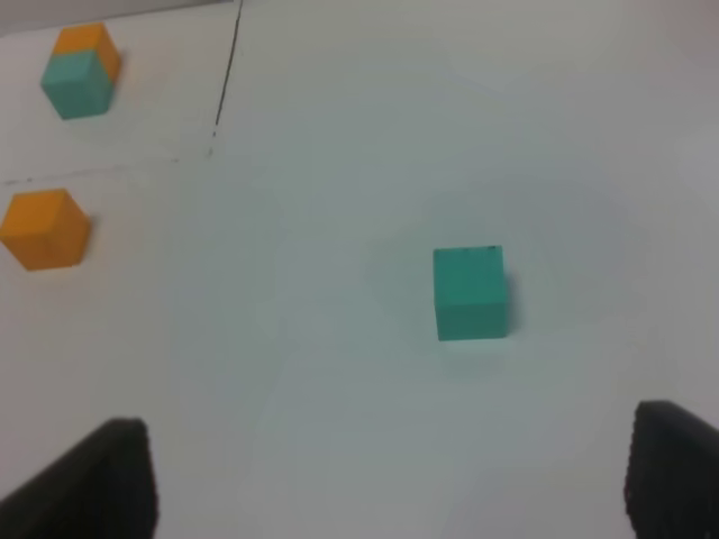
Prompt: Where along the depth axis is the template, counting from the camera?
A) 0.99 m
B) 0.57 m
C) 3.03 m
D) 1.73 m
Response: B) 0.57 m

Prompt: need width of the teal cube at (469, 292)
A) 0.02 m
B) 0.04 m
Response: B) 0.04 m

Prompt: Checking: how far is the teal cube at (469, 292) from my camera right now?
A) 0.38 m
B) 0.19 m
Response: A) 0.38 m

